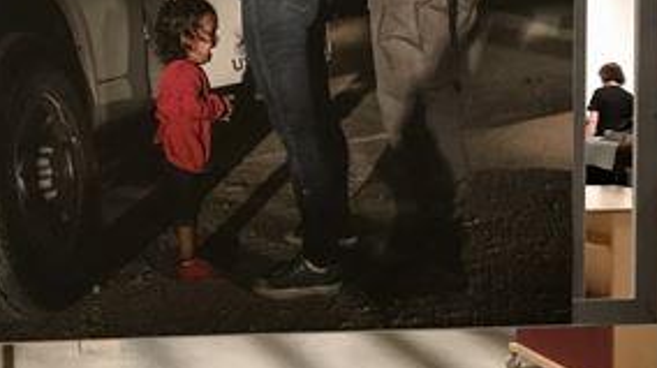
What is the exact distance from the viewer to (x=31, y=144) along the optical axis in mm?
2821

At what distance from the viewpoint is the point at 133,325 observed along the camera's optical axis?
9.61ft

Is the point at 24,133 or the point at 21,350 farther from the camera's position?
the point at 21,350

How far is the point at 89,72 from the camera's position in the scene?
2834mm

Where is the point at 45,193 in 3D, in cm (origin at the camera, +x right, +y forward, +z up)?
(-64, 284, -2)

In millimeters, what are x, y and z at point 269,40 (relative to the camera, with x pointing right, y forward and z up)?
(-135, 2934, 330)

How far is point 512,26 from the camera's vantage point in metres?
3.13

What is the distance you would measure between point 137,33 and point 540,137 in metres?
1.03

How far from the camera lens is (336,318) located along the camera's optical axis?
3.08 meters

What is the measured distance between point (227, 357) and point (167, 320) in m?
4.89

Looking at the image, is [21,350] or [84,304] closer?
[84,304]

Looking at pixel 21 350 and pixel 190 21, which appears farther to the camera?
pixel 21 350

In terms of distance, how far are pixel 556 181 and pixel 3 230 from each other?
4.45 feet

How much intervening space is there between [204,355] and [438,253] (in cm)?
487

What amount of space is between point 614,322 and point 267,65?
1108 millimetres

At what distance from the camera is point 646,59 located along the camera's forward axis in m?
3.19

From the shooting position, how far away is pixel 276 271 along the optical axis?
3.01 m

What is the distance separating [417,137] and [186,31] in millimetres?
617

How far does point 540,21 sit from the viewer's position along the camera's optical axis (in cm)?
315

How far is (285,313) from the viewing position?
9.97 feet

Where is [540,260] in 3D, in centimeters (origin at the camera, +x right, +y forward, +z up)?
(52, 324, -19)
